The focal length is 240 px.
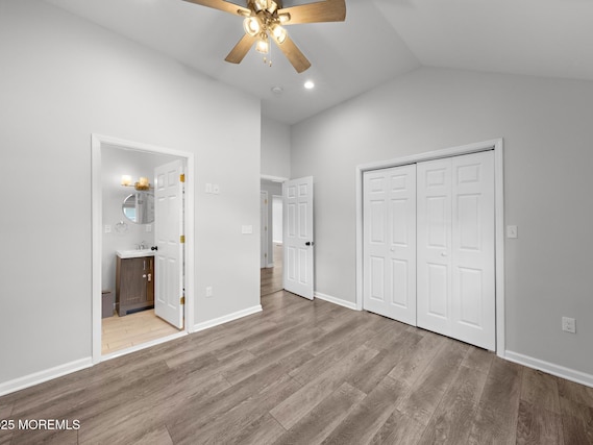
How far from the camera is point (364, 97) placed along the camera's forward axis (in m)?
3.42

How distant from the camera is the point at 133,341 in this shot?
2762 millimetres

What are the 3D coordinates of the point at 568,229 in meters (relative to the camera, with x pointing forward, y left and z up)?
(1.92, -2.30, -0.06)

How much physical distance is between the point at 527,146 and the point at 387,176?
142 cm

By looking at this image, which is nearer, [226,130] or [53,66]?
[53,66]

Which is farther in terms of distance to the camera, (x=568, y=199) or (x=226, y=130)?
(x=226, y=130)

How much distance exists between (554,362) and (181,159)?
13.9ft

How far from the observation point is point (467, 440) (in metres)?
1.41

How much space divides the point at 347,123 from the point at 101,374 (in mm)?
3993

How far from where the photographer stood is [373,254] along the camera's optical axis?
3.38m

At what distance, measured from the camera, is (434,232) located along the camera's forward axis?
2771 mm

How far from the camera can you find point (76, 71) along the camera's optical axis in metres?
2.28

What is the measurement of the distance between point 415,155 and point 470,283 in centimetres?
157

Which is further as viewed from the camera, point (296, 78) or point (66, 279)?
point (296, 78)

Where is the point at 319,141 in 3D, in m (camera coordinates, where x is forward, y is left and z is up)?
(4.05, -0.40, 1.36)

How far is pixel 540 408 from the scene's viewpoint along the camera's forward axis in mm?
1623

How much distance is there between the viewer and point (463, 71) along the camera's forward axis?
8.23 feet

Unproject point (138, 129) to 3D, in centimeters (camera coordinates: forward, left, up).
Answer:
(259, 161, 95)

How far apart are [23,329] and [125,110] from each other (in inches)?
81.6

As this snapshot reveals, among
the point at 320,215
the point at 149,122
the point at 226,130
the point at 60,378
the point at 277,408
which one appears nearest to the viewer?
the point at 277,408

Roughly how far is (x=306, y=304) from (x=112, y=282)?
3.01 metres

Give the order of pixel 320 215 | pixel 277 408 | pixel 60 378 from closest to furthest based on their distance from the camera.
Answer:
pixel 277 408 → pixel 60 378 → pixel 320 215

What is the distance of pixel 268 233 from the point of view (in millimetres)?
6864
